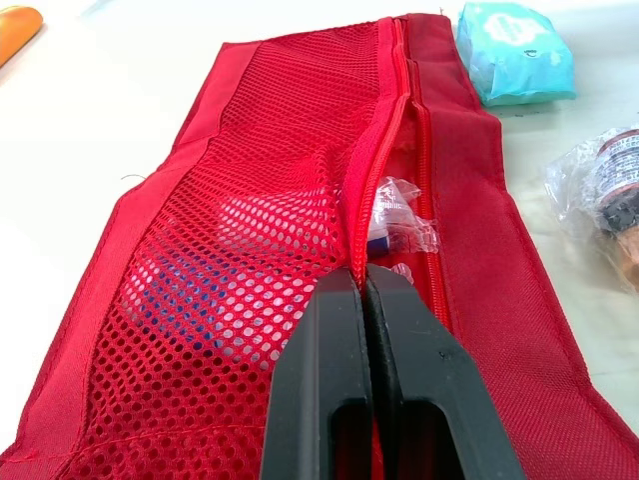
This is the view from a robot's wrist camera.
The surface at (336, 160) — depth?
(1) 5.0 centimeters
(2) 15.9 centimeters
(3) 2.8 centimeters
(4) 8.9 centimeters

2

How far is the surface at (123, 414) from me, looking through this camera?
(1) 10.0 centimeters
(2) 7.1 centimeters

1

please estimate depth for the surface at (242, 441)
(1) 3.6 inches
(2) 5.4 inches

1

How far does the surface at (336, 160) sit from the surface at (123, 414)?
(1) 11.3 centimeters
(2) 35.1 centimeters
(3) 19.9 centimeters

1

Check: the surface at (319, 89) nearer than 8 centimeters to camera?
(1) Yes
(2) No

2

